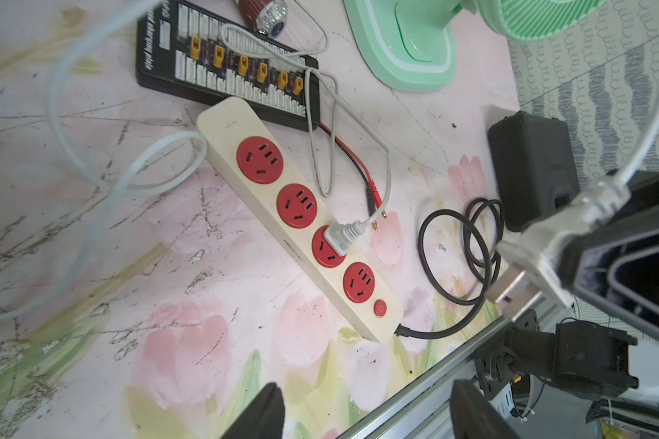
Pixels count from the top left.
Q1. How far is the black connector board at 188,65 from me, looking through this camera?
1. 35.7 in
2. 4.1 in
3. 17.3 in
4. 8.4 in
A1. 4. 8.4 in

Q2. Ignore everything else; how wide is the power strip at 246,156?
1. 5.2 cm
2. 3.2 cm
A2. 1. 5.2 cm

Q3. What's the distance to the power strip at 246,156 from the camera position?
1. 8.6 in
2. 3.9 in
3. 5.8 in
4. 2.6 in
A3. 1. 8.6 in

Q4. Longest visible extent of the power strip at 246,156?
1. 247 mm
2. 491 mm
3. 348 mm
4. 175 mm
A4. 1. 247 mm

